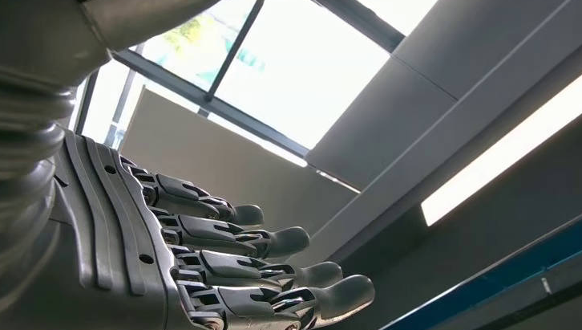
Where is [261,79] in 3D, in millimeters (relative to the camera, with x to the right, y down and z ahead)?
(-246, -722, 2928)

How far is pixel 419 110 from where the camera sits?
2940 mm

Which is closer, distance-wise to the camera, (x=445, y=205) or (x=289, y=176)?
(x=445, y=205)

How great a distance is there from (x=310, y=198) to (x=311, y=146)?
53.2 centimetres

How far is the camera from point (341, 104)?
3054 mm

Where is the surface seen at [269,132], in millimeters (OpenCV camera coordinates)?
(-190, -291, 3133)

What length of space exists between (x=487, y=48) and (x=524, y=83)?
438 mm

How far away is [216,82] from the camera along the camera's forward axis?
9.491 ft

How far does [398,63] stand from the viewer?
8.893 ft

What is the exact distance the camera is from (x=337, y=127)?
305.2 cm

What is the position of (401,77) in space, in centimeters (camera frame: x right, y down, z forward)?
(89.6, -71.0, 277.5)

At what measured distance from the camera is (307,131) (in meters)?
3.203

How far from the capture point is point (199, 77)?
2.929 m

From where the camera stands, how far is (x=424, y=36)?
2.586 m

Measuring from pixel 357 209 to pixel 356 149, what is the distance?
0.696 metres

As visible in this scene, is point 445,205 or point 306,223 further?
point 306,223

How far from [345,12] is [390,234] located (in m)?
2.130

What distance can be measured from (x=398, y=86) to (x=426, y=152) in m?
0.691

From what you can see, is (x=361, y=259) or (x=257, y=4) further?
(x=361, y=259)

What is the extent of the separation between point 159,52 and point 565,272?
3069 millimetres

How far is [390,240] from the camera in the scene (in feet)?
11.514
